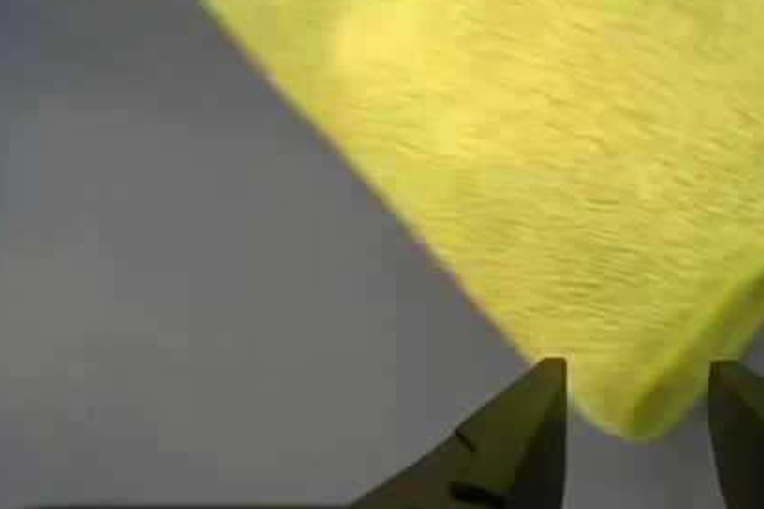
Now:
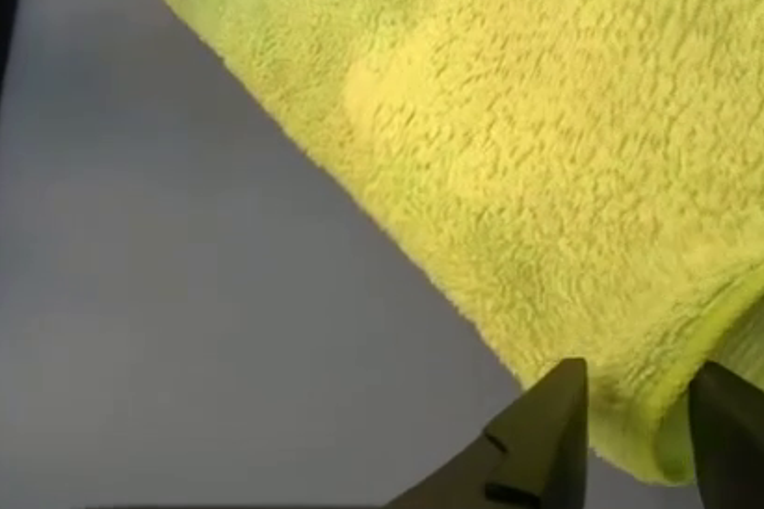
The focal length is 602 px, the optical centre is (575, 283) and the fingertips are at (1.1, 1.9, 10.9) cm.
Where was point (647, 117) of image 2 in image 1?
[633, 92]
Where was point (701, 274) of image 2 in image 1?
[676, 241]
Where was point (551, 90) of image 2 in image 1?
[541, 57]
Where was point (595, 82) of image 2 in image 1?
[585, 53]
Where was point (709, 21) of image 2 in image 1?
[697, 4]
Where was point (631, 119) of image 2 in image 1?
[617, 92]
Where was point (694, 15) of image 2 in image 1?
out of view
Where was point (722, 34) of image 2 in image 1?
[709, 18]
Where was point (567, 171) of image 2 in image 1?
[553, 136]
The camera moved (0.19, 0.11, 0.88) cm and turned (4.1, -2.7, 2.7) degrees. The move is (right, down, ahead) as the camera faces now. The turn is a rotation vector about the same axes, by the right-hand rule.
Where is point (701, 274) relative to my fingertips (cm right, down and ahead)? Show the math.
Same point in image 1: (676, 241)
Lens distortion: small
Corrected for the turn = (676, 241) rotated by (-4.1, 2.7, -2.7) degrees = (704, 279)
Shift in y = 279 - 274 = 5 px, too small to triangulate
Depth ≈ 11.6 cm
Right of the camera = (x - centre x) * depth / focal length = (701 - 575) * 11.6 / 602 = 2.4 cm
Down from the camera = (y - centre y) * depth / focal length = (274 - 283) * 11.6 / 602 = -0.2 cm
Offset = (right, down, depth) - fingertips = (2.4, -0.2, 11.6) - (1.1, 1.9, 10.9) = (1.3, -2.1, 0.7) cm
Would closing now pinch that exact spot? maybe
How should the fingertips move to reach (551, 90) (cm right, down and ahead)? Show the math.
Same point in image 1: (541, 57)
Lens distortion: small
Corrected for the turn = (541, 57) rotated by (-4.1, 2.7, -2.7) degrees = (561, 106)
Shift in y = 106 - 90 = 16 px
Pixels from centre = 106 - 283 = -177 px
Depth = (focal length * move down - pixels from centre * move ahead) / shift = (602 * 0.11 - (-177) * 0.88) / 16 = (66.22 - (-155.76)) / 16 = 221.98 / 16 = 13.9 cm
Right of the camera = (x - centre x) * depth / focal length = (551 - 575) * 13.9 / 602 = -0.6 cm
Down from the camera = (y - centre y) * depth / focal length = (90 - 283) * 13.9 / 602 = -4.5 cm
Offset = (right, down, depth) - fingertips = (-0.6, -4.5, 13.9) - (1.1, 1.9, 10.9) = (-1.7, -6.4, 3.0) cm
Would closing now pinch that exact spot? no
